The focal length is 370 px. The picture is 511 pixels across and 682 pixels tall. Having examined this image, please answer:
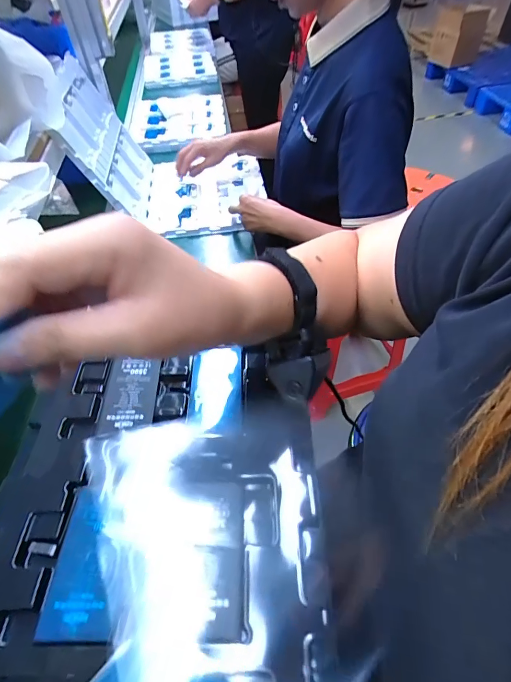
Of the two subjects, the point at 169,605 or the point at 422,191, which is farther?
the point at 422,191

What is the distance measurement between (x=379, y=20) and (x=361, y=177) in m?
0.223

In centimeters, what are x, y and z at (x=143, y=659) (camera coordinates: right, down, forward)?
(-5.7, 16.2, 18.9)

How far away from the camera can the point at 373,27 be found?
1.830 feet

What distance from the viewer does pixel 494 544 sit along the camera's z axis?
14.6 cm

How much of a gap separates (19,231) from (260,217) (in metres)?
0.422

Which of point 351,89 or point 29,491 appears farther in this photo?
point 351,89

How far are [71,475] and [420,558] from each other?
0.233m

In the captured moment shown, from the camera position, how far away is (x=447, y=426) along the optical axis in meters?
0.180

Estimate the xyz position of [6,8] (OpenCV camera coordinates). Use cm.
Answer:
(-64.4, -86.0, 95.9)

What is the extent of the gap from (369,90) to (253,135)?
0.447 metres

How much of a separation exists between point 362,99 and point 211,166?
458mm

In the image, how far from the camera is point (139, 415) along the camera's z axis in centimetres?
29.9

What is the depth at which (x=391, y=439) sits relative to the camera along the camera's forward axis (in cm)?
21.3

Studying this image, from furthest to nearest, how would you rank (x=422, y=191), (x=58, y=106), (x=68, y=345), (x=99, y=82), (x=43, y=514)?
(x=422, y=191), (x=99, y=82), (x=58, y=106), (x=43, y=514), (x=68, y=345)

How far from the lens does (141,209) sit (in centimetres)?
86.0

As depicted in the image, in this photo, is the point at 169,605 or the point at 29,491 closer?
the point at 169,605

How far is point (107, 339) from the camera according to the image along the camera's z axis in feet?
0.518

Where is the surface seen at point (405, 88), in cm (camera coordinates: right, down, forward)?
(23.5, -39.7, 58.2)

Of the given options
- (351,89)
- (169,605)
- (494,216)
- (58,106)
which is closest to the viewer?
(494,216)

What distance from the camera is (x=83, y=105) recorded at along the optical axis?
795 millimetres

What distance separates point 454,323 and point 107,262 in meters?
0.171

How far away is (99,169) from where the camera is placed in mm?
742
